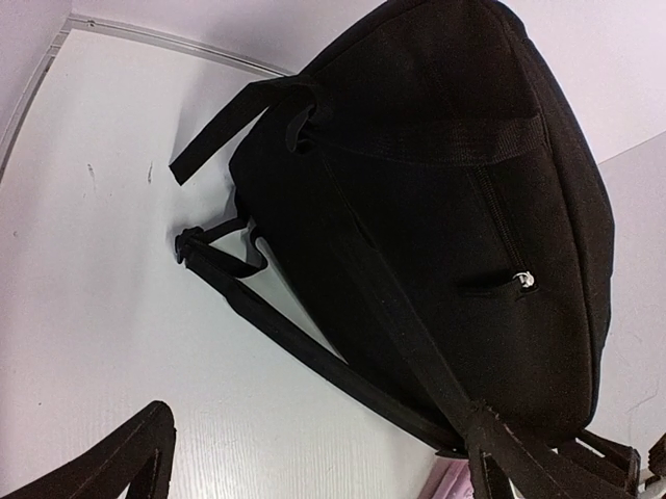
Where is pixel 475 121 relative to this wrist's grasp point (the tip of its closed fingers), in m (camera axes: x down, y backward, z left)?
(-0.116, -0.074, -0.079)

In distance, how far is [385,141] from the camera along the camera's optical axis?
194 millimetres

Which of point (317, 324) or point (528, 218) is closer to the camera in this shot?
point (528, 218)

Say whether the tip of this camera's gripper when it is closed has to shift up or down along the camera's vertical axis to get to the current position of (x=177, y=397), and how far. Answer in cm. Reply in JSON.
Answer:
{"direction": "down", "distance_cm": 8.5}

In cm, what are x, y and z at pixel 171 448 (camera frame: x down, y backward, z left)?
(6.2, -8.8, 4.6)

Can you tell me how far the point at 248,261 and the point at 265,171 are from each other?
0.099m

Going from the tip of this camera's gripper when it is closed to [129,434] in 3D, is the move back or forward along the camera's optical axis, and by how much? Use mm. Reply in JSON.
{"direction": "back", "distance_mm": 25}

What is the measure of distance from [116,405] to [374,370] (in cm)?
24.2

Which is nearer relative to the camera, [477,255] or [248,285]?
[477,255]

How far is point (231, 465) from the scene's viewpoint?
27.8 cm

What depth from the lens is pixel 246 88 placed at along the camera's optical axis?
25.6 centimetres

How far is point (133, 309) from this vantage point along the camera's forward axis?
281mm

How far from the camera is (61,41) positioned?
30.6 cm

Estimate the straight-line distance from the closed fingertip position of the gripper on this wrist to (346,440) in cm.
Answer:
30.3

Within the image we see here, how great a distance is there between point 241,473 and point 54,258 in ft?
0.859

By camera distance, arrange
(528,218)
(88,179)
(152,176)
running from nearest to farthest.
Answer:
1. (528,218)
2. (88,179)
3. (152,176)

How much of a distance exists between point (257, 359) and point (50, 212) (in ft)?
0.806

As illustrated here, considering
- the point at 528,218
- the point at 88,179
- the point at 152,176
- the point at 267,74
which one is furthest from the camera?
the point at 267,74

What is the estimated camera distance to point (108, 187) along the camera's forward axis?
0.300 metres

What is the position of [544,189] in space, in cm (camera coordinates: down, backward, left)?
(-3.0, -17.2, -12.4)

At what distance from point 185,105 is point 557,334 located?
43.1cm

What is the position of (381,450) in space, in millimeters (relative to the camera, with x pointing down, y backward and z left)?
(244, -365, -67)

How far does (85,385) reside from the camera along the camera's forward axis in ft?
0.775

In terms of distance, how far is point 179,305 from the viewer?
306mm

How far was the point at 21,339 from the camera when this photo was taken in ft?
0.707

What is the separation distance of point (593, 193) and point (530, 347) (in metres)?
0.121

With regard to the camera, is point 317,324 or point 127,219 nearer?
point 127,219
